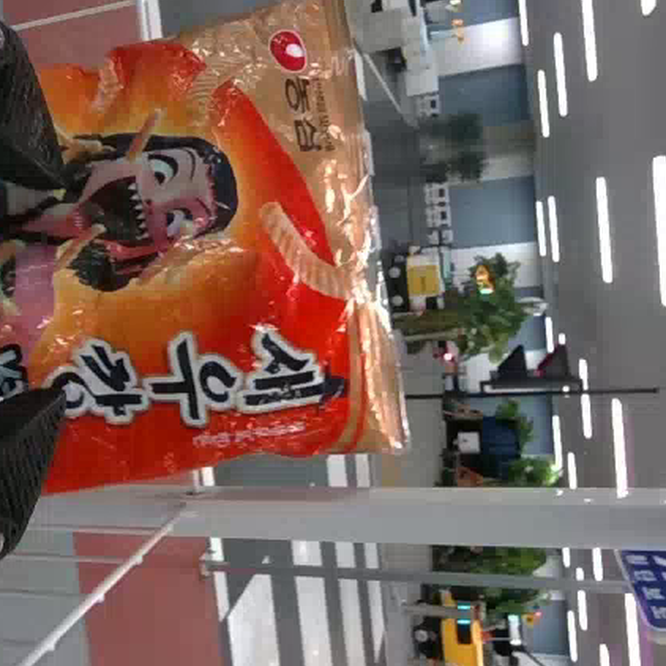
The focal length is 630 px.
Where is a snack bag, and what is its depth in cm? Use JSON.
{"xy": [183, 289], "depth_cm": 19.1}
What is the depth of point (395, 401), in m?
0.231
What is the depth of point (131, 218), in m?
0.189
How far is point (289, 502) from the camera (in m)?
0.226
